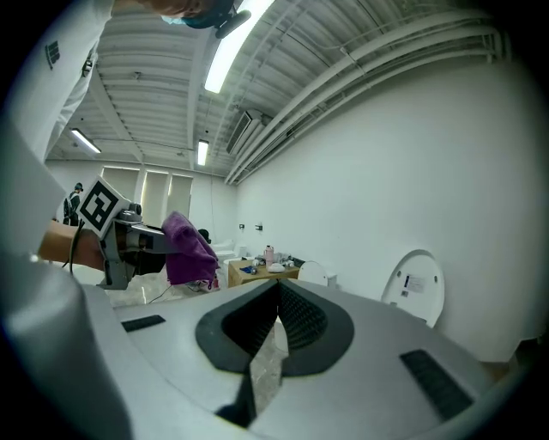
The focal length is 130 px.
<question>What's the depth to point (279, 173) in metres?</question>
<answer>2.20 m</answer>
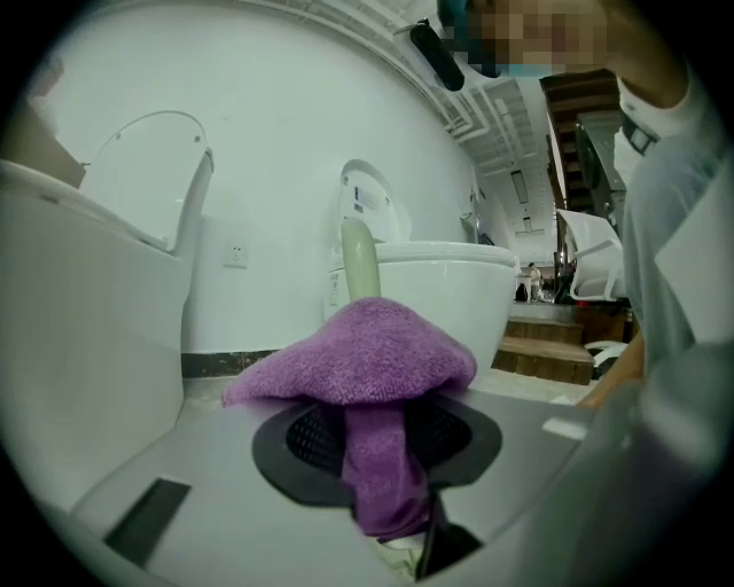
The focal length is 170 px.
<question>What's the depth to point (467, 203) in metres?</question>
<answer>1.80 m</answer>
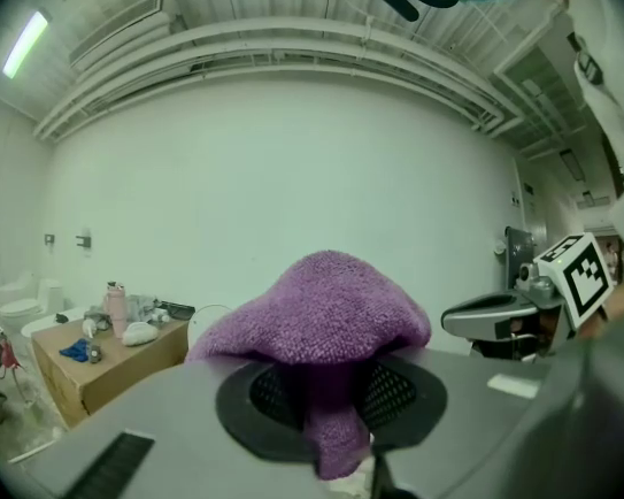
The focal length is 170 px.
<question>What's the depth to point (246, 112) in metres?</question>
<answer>1.03 m</answer>
